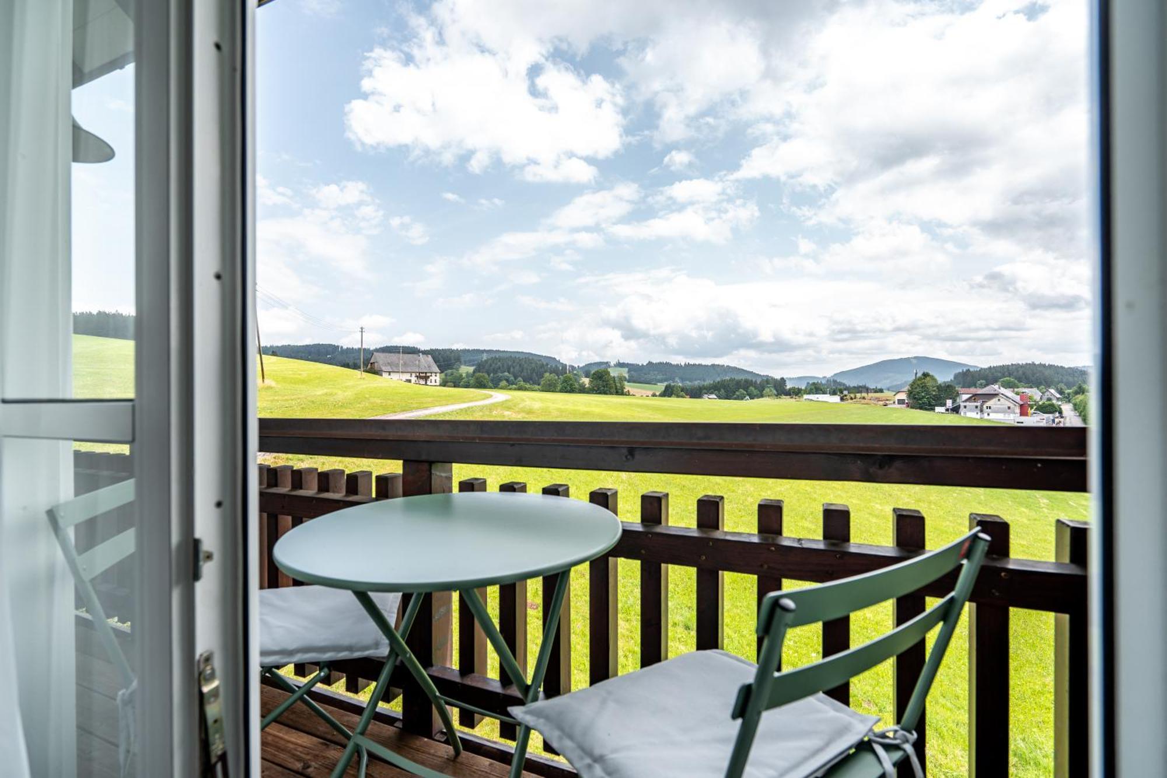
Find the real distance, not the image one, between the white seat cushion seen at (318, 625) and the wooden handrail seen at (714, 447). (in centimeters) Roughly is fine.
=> Straight line: 108 centimeters.
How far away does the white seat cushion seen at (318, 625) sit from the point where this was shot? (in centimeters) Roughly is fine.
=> I'd estimate 161 centimeters.
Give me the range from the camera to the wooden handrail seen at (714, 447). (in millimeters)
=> That's 1617 millimeters.
